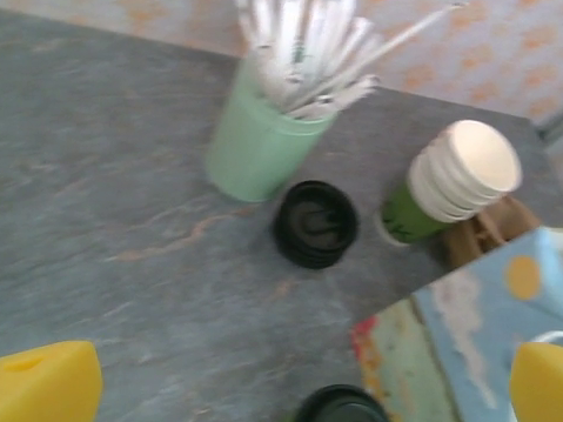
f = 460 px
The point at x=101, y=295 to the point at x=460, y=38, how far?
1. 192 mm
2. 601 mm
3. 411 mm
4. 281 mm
2
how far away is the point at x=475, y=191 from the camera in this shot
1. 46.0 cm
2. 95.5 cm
1
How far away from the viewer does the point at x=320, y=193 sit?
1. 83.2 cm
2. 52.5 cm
2
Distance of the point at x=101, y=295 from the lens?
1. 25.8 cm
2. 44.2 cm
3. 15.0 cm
2
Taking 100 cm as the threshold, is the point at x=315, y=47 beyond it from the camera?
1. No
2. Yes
1
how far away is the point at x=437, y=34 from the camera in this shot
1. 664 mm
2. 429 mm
1
